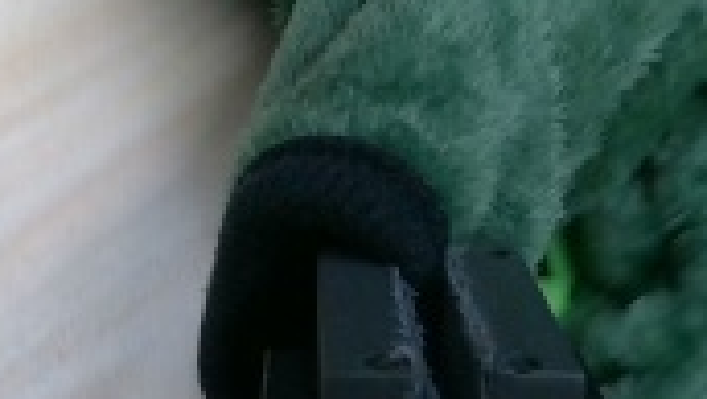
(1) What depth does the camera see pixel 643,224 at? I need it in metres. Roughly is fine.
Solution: Approximately 0.16 metres.
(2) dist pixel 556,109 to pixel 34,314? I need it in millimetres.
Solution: Approximately 92 millimetres.
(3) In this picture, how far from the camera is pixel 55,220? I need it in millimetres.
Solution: Approximately 161 millimetres.
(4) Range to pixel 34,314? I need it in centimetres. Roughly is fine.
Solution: Approximately 15 centimetres.
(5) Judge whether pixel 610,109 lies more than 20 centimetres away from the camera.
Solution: No.
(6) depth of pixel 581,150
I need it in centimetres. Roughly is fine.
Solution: Approximately 15 centimetres.
